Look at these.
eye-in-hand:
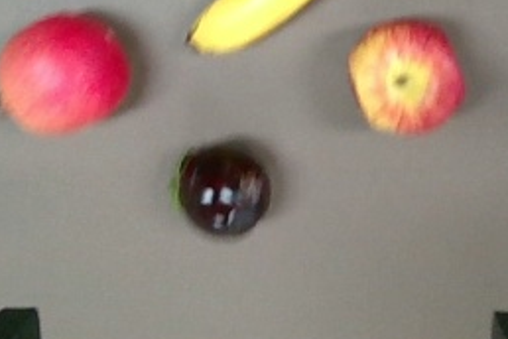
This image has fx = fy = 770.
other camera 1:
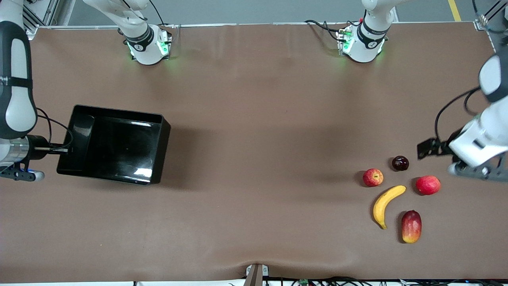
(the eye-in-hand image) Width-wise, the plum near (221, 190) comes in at 0.057 m.
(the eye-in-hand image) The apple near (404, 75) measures 0.063 m across.
